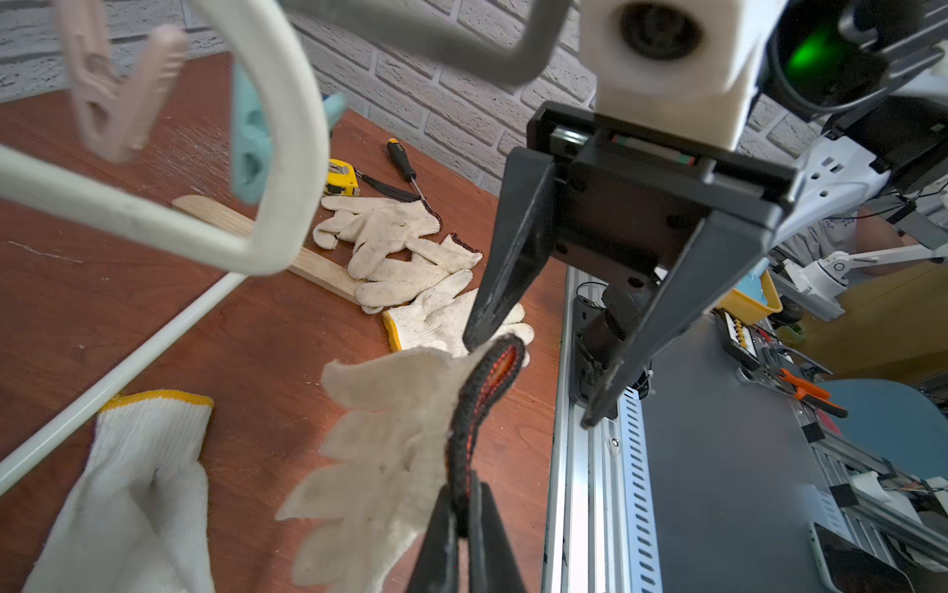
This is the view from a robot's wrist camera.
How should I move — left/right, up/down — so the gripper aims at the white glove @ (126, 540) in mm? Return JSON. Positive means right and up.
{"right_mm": -208, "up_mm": -123}
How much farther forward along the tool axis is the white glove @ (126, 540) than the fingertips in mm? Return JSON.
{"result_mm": 58}
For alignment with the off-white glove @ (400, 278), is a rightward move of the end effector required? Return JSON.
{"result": false}
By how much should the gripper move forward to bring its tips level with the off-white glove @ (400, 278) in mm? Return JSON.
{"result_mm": 333}
